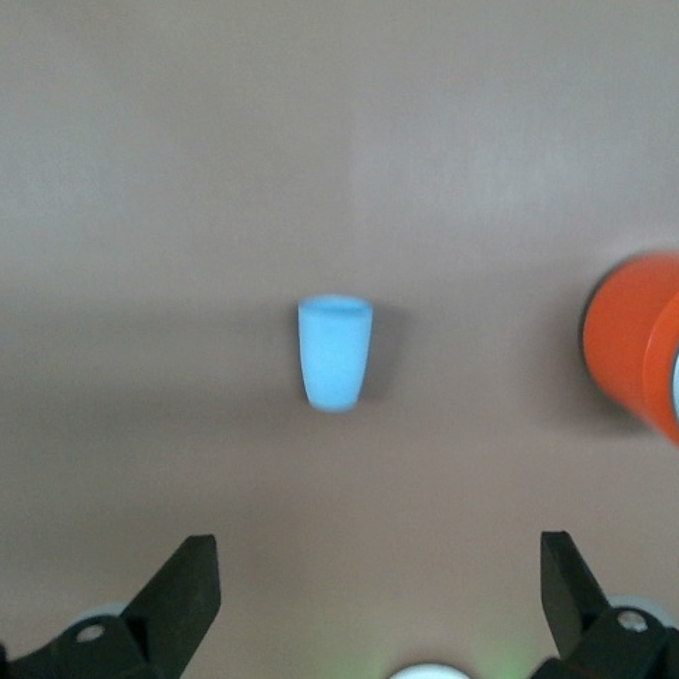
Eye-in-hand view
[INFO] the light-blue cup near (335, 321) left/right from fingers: left by 6.6 cm
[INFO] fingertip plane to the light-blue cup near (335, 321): 38.8 cm
